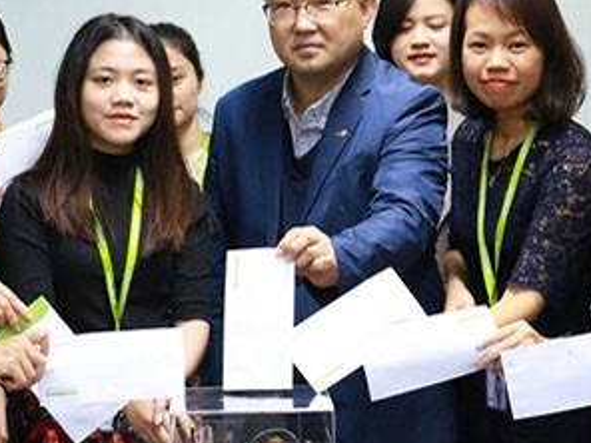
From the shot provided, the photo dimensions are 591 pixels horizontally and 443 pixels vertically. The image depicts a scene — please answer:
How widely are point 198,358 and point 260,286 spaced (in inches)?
13.4

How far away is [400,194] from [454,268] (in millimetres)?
293

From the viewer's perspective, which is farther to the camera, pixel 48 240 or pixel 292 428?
pixel 48 240

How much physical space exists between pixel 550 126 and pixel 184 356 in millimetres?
896

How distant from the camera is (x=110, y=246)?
2896mm

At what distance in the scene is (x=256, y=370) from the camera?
2.57m

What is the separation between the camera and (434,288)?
3087mm

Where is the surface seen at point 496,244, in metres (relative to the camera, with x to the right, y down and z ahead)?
(0.42, 0.05, 2.98)

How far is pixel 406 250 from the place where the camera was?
114 inches

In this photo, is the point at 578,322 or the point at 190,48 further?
the point at 190,48

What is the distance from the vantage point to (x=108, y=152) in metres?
3.00

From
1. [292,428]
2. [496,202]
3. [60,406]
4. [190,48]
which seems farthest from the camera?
[190,48]

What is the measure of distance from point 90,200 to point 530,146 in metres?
0.91

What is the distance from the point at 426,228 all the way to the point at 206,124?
2334mm

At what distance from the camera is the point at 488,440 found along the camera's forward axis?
302cm

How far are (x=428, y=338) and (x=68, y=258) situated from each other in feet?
2.49

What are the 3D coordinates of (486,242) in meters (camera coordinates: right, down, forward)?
(0.40, 0.04, 3.00)

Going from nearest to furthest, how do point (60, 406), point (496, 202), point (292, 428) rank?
point (292, 428)
point (60, 406)
point (496, 202)

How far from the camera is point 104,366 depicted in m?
2.49

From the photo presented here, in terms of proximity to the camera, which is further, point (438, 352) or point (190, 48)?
point (190, 48)

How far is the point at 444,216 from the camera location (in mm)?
3269

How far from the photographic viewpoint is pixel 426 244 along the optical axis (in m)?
2.98

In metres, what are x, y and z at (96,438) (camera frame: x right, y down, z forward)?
(-0.39, 0.43, 2.86)
